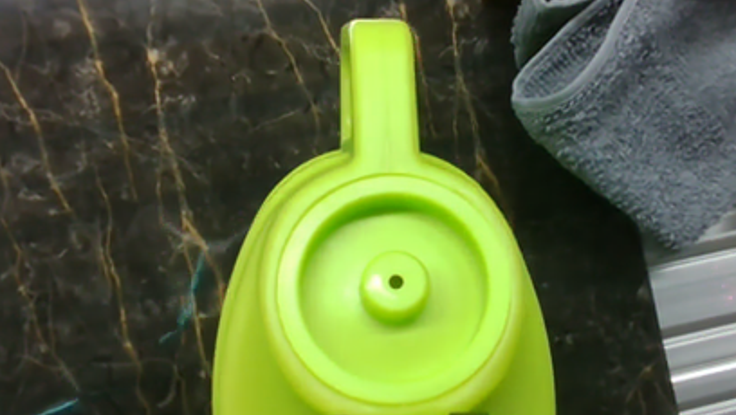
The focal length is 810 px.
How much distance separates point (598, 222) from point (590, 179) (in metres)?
0.055

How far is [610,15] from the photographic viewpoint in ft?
1.138

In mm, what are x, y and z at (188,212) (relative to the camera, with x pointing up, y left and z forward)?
(-2, 86, 396)

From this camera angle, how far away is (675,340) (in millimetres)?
417

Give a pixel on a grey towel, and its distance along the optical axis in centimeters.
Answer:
[733,47], 37.0 centimeters

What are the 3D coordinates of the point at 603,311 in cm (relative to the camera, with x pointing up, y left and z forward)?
(-5.3, -12.1, 41.3)

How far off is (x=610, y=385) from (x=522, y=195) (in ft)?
0.354

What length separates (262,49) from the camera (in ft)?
1.301

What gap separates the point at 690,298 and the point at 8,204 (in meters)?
0.339

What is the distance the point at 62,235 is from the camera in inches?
15.44

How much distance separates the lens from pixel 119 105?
39.2cm

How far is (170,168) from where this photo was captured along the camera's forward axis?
395mm

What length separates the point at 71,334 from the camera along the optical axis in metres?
0.393

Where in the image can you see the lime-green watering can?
[379,318]

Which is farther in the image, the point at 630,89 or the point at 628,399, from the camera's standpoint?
the point at 628,399

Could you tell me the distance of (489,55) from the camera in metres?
0.405

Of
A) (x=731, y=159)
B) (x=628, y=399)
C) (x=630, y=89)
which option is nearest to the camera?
(x=630, y=89)

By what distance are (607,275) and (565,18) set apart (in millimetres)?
140

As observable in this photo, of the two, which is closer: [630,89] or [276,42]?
[630,89]
